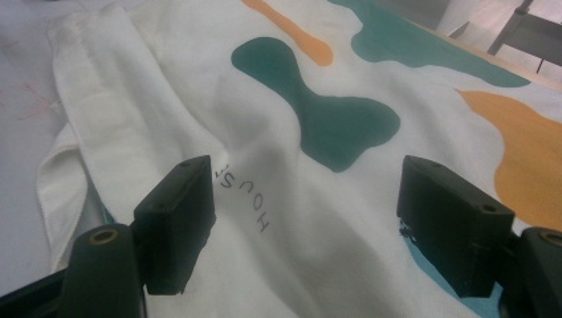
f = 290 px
Can you tell how far pixel (137, 301) is from the camera?
(A) 2 in
(B) 6 in
(C) 12 in
(D) 3 in
A
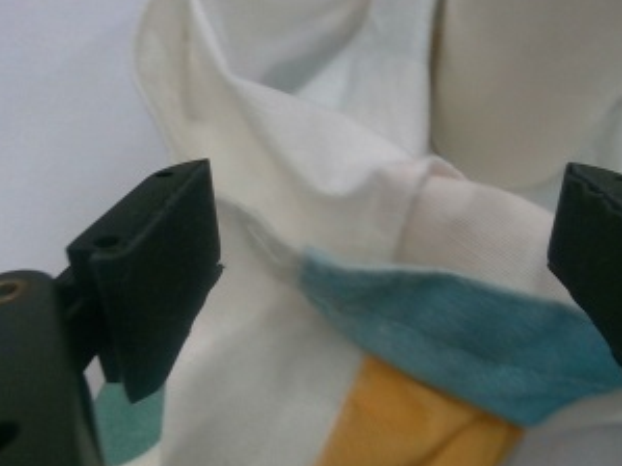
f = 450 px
Can you tell how far pixel (42, 36) is from the camera?
(A) 18 in
(B) 9 in
B
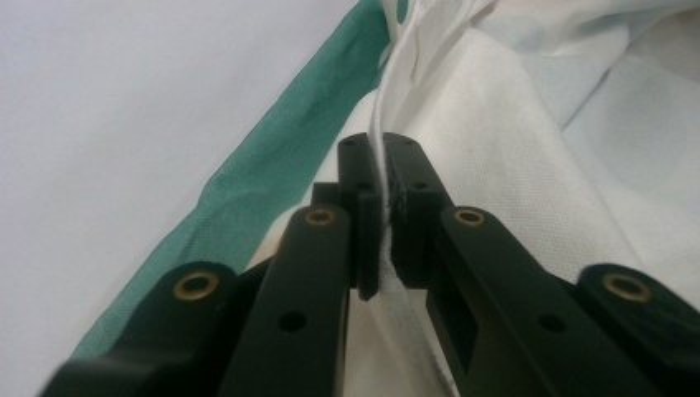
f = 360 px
Can you tell how far pixel (180, 214) is from the camera?
(A) 12 in
(B) 6 in
B
